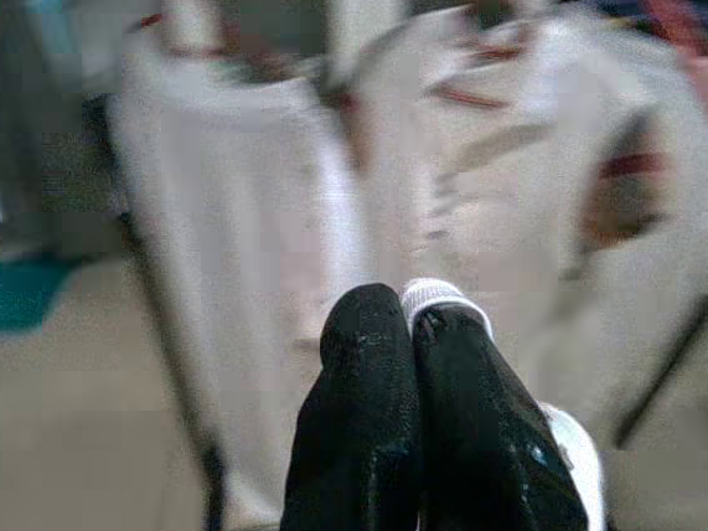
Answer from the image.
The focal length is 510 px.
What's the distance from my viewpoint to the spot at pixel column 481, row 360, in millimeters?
69 mm

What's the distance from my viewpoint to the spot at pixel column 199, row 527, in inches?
34.0 in

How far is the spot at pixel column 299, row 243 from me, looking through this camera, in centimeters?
49.7 cm

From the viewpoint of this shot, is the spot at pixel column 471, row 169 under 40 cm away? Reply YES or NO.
NO

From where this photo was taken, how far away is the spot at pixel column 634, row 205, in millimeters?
493 mm

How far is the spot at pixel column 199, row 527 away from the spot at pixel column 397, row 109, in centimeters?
76.1 cm

